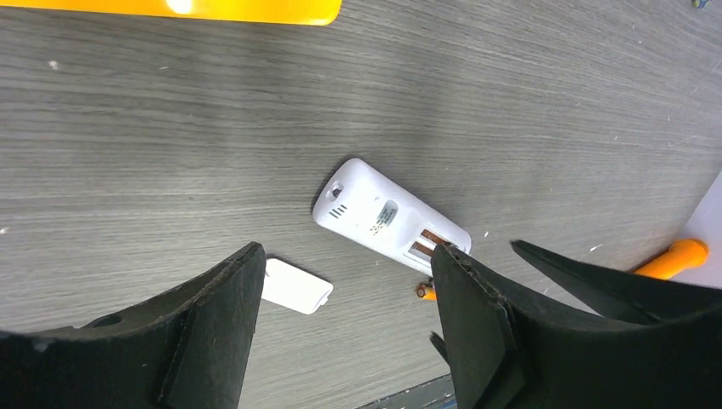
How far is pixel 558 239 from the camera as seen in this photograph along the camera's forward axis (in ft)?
1.321

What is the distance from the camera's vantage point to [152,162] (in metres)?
0.167

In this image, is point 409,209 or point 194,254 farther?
point 409,209

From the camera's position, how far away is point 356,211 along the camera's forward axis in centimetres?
21.3

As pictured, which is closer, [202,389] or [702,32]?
[202,389]

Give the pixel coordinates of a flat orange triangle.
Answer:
(213, 8)

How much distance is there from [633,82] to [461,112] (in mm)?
208

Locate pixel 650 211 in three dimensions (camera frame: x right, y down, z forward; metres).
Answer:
(0.398, 0.009, 0.501)

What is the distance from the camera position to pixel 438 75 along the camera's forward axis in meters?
0.222

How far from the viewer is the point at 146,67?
14.9 centimetres

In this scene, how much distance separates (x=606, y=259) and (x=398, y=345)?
1.149ft

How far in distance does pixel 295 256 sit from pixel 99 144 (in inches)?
4.72

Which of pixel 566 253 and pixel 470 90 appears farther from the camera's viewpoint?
pixel 566 253

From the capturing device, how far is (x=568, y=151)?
0.332 meters

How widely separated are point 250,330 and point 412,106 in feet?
0.517

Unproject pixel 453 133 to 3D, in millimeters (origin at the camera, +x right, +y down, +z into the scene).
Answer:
(63, -49, 251)

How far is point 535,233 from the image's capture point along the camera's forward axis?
0.371m

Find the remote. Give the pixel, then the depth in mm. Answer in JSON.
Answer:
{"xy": [379, 213], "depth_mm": 222}

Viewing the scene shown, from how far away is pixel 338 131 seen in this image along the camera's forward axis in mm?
207
